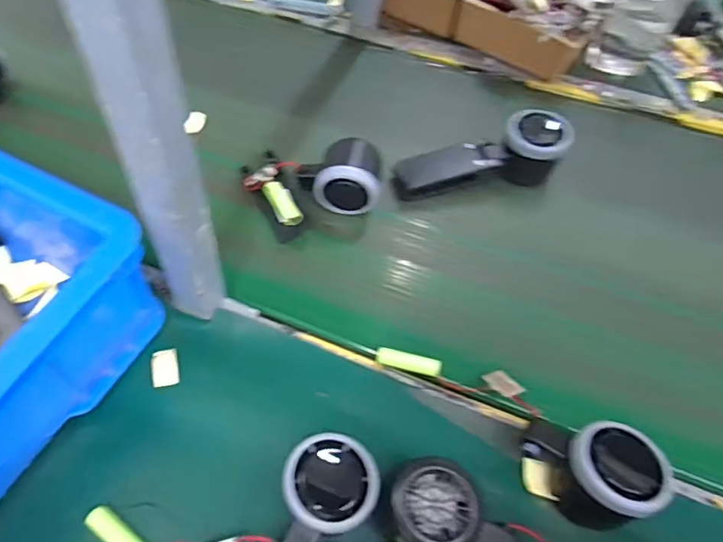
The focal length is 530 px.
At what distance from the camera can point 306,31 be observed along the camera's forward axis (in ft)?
2.256

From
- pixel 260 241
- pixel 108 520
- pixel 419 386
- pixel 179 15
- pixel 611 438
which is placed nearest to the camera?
pixel 108 520

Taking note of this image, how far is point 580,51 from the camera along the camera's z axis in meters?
0.661

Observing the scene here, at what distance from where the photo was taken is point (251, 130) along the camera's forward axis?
590 millimetres

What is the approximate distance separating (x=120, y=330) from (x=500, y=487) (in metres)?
0.304

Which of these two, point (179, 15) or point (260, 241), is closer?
point (260, 241)

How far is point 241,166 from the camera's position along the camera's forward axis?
1.786ft

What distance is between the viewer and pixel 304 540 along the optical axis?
330mm

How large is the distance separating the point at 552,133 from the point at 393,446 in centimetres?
33.7

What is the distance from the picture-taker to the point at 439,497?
13.26 inches

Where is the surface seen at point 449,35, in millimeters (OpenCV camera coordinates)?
(102, -289, 677)

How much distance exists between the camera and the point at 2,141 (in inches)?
23.96

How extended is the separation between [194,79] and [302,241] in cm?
26.4

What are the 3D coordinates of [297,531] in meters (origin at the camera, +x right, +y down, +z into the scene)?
(-0.042, 0.163, 0.330)

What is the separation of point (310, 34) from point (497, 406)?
0.513 m

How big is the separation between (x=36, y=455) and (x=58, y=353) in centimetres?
10.4

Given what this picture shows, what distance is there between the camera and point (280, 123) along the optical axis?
1.980ft

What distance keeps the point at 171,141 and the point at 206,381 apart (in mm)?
211

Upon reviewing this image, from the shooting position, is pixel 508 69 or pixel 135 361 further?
pixel 508 69

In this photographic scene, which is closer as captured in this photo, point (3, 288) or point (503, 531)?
point (503, 531)

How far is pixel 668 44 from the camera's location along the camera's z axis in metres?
0.706

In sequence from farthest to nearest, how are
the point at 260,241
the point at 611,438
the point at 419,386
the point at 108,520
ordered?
the point at 260,241 → the point at 419,386 → the point at 611,438 → the point at 108,520

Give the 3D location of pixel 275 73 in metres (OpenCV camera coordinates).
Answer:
(-0.109, -0.244, 0.647)
